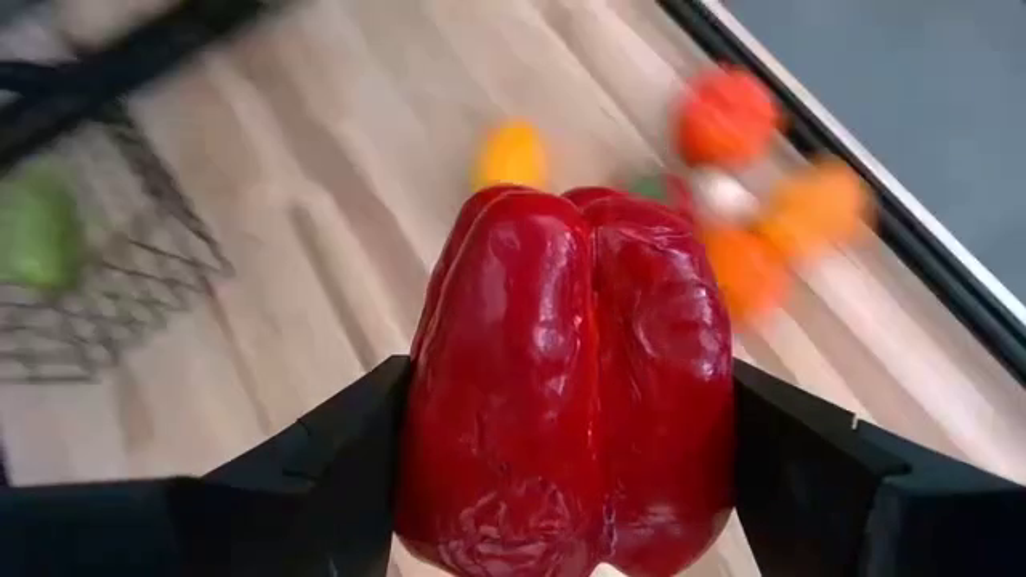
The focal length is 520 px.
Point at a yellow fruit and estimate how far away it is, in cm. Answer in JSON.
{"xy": [510, 161], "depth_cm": 41.3}
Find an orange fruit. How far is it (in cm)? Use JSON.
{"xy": [749, 270], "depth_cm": 34.6}
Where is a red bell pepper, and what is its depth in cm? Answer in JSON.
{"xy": [568, 462], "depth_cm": 7.9}
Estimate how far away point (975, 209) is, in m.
1.26
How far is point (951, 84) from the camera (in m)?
1.35
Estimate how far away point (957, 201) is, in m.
1.27
